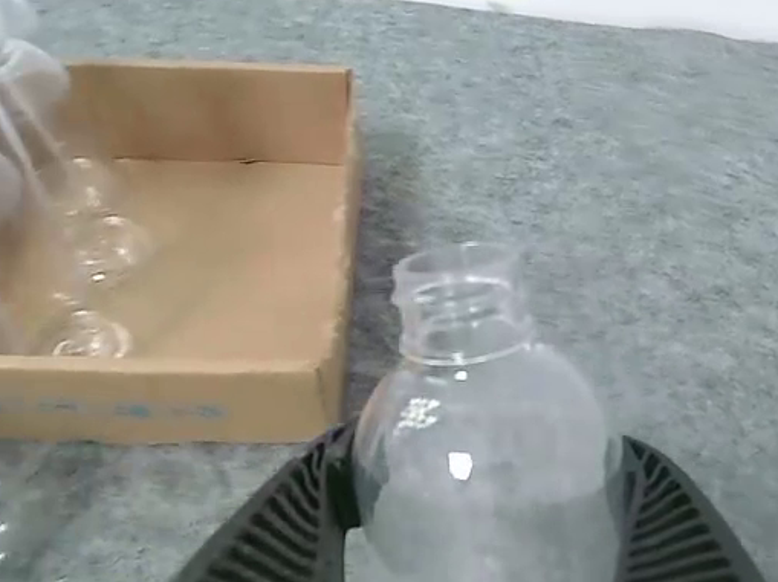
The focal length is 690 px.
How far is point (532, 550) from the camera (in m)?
0.112
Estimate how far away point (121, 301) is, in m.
0.284
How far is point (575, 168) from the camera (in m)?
0.333
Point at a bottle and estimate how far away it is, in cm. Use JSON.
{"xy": [488, 477], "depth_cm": 11.0}
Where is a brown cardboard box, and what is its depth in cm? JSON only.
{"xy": [239, 158], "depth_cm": 33.6}
